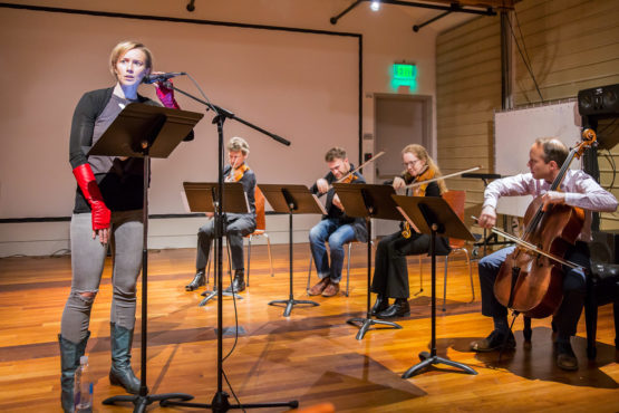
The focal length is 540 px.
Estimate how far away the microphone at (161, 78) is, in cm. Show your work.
Edges: (142, 80), (185, 73)
Actual span across the line of sight ≈ 17.3 cm
Span in pixels = √((185 - 142)² + (80 - 73)²) = 44 px
Distance from the camera = focal length × actual span / span in pixels = 540 × 17.3 / 44 = 212.3 cm
